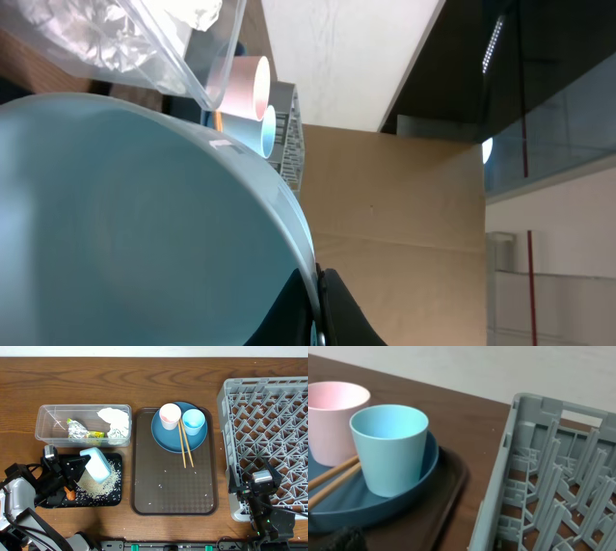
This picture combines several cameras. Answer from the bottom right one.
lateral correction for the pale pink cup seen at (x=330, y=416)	Left.
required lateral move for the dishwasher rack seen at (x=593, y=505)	Right.
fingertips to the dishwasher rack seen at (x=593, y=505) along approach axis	18.8 cm.
